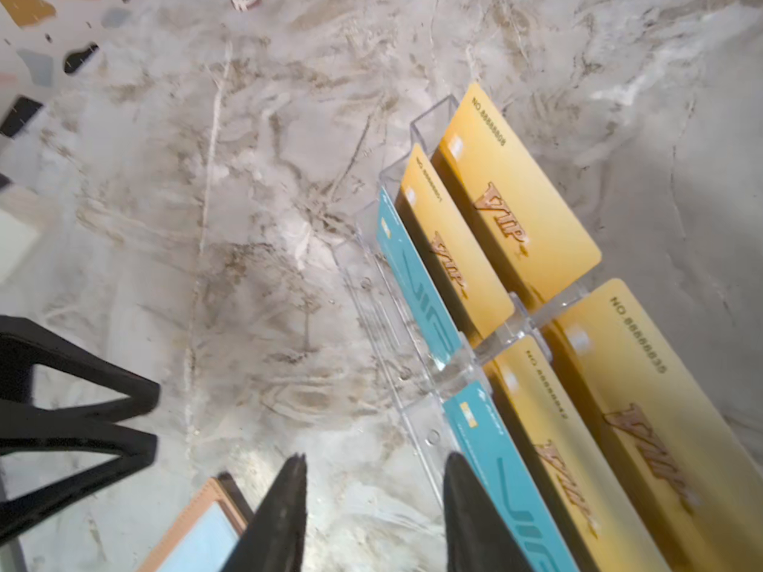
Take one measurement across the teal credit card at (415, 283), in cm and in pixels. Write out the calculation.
True size ≈ 8.4 cm
Endpoints: (379, 206), (451, 357)
Size in pixels = √((451 − 379)² + (357 − 206)²) = 167 px
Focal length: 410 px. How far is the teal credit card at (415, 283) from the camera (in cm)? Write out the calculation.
Depth = focal length × true size ÷ size in pixels = 410 × 8.4 ÷ 167 = 20.6 cm
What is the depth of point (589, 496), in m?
0.140
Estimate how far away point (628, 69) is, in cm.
26.7
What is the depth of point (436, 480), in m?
0.229
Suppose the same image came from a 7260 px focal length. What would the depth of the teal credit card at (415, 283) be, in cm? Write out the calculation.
Depth = focal length × true size ÷ size in pixels = 7260 × 8.4 ÷ 167 = 365.2 cm
